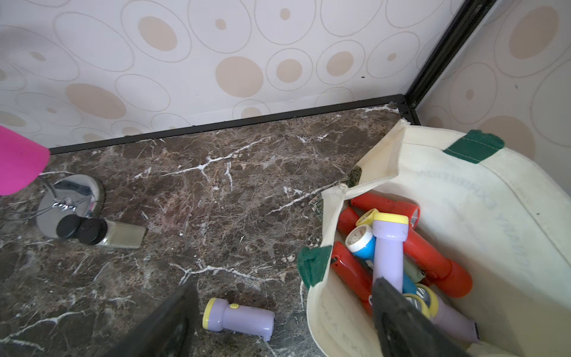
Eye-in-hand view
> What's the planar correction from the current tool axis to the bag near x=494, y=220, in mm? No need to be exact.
Right by 249 mm, down by 61 mm
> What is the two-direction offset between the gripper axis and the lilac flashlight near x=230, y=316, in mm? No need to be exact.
Left by 94 mm, down by 266 mm
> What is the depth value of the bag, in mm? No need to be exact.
237 mm
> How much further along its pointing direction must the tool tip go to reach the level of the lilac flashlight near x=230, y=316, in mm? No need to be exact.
145 mm
